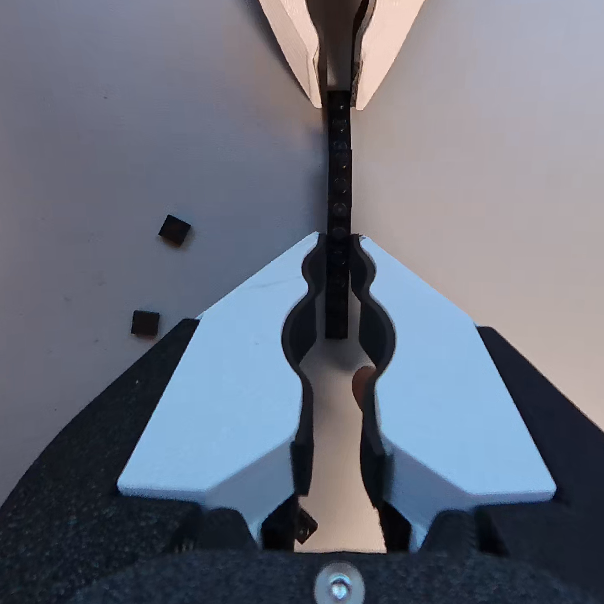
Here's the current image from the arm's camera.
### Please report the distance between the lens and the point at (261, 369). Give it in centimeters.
8.5

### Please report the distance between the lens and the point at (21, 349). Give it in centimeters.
16.5

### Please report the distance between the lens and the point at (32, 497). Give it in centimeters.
6.8

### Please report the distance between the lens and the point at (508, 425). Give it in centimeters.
7.1

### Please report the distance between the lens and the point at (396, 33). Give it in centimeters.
12.3

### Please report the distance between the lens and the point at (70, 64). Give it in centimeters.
15.7

